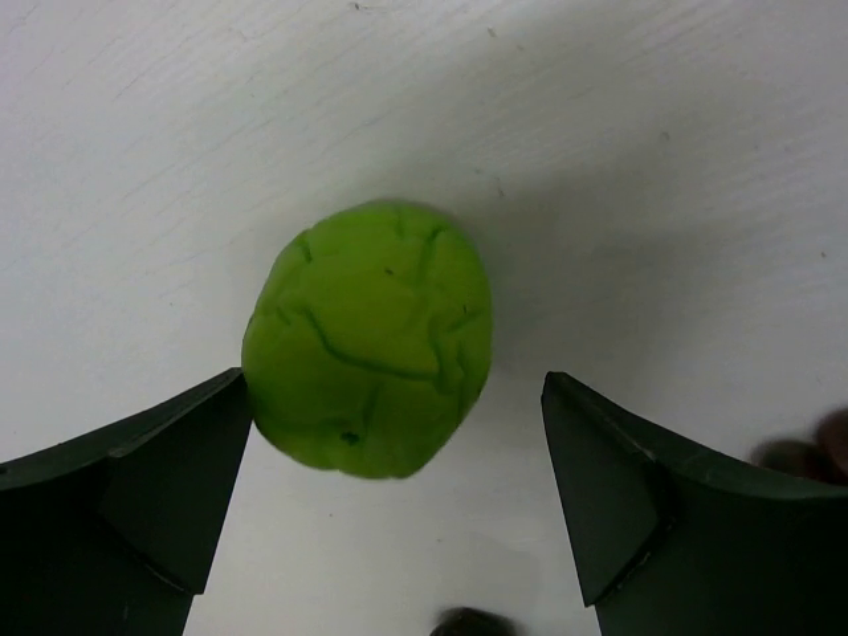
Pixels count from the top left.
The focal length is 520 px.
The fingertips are 3.1 cm off the table.
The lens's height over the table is 14.0 cm.
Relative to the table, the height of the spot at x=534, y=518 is 0.0 cm.
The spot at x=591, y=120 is 0.0 cm above the table.
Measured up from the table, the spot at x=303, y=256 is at 3.3 cm.
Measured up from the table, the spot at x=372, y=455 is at 5.8 cm.
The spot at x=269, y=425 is 5.9 cm above the table.
